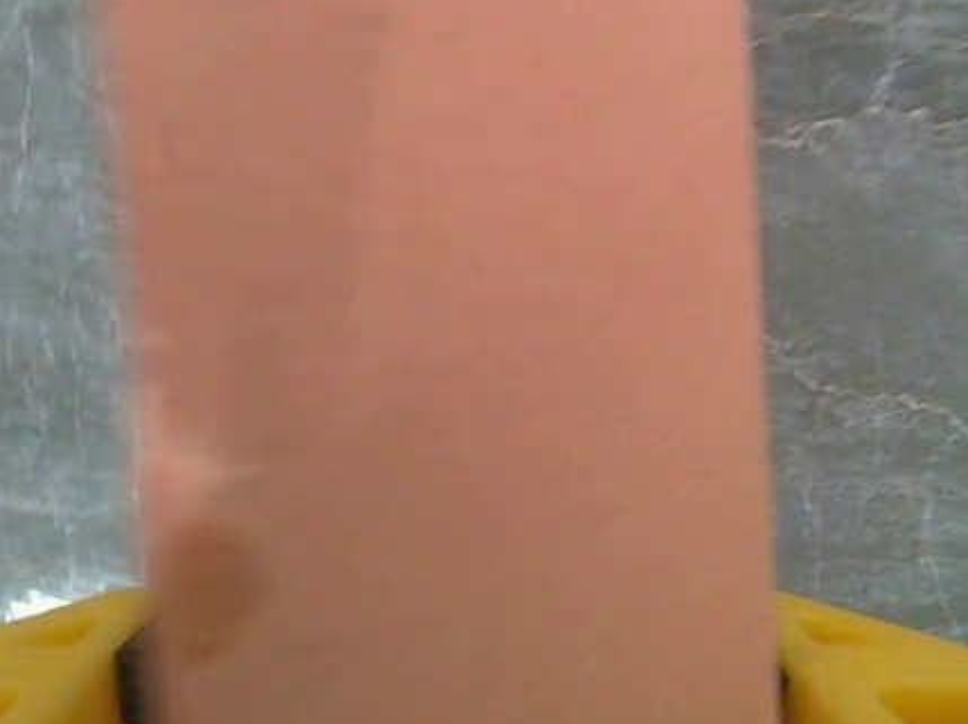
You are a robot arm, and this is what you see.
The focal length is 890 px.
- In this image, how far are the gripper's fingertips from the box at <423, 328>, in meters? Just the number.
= 0.044
